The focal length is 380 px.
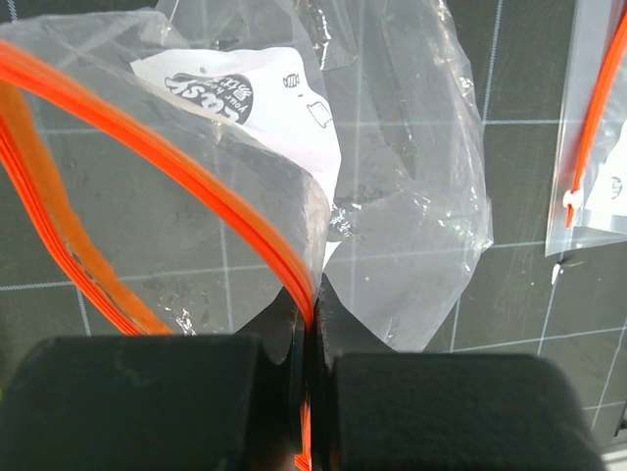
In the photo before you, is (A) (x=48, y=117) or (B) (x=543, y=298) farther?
(B) (x=543, y=298)

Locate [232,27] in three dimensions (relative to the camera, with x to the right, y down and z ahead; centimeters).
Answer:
(-5.3, -13.4, 24.7)

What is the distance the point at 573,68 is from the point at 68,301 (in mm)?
434

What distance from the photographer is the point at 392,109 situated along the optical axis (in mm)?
285

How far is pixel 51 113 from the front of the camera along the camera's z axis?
243mm

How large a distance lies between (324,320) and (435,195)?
0.806ft

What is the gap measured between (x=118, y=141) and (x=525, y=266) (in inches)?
14.18

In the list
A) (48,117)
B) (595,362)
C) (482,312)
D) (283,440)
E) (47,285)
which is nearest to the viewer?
(283,440)

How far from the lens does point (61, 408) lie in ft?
0.100

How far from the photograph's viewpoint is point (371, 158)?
294 millimetres

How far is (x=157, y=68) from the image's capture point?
250 mm

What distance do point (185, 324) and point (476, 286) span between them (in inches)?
10.29

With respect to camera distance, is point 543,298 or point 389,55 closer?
point 389,55

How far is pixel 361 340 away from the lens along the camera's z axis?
84 mm

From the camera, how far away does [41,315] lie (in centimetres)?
28.5

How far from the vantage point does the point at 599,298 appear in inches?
15.51

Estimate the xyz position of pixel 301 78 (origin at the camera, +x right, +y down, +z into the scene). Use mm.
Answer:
(-10, -109, 266)
